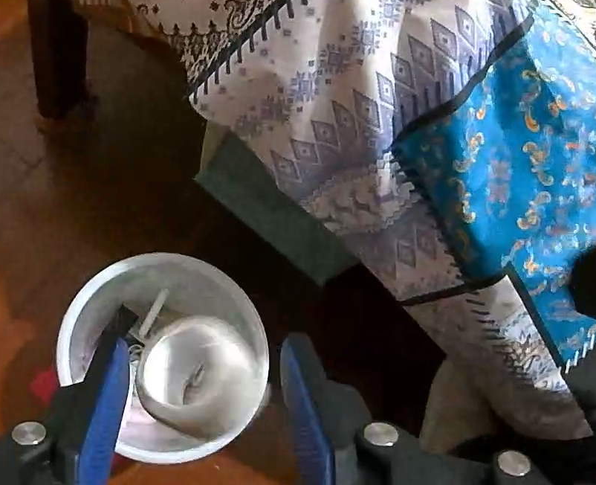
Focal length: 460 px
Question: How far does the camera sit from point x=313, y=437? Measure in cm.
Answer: 8.4 centimeters

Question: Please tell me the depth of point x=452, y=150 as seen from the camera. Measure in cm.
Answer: 26.4 centimeters

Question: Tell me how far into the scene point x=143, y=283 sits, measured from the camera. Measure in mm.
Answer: 433 millimeters

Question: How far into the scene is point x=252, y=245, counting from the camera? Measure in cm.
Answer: 64.5 centimeters

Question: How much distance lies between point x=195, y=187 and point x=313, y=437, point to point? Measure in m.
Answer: 0.583 meters

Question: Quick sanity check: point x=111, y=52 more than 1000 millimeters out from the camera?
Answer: No

